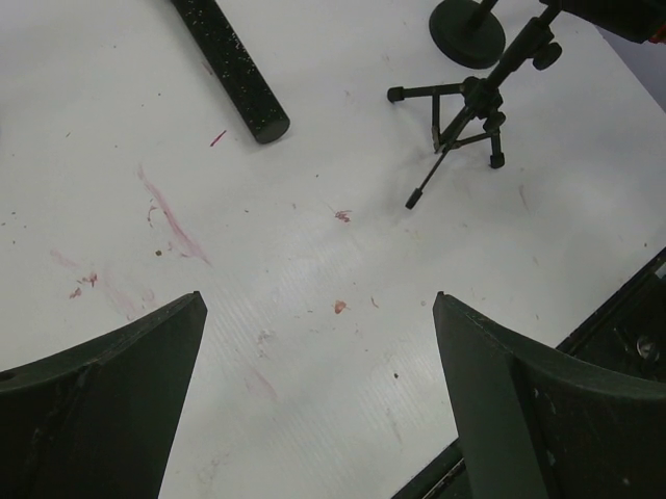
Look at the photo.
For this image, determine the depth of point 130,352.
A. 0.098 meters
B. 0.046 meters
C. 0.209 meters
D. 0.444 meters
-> A.
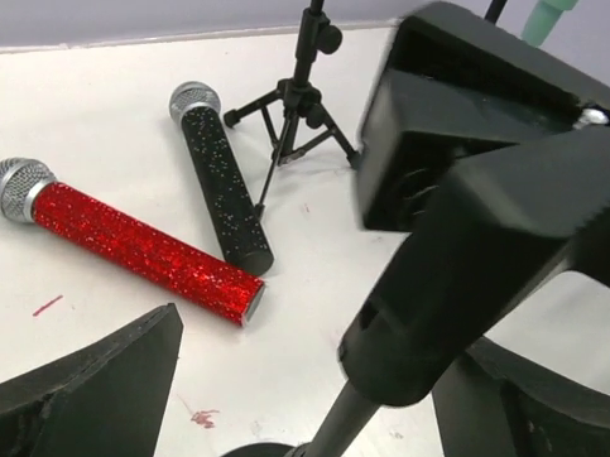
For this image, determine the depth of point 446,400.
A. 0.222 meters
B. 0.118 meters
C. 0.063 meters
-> B.
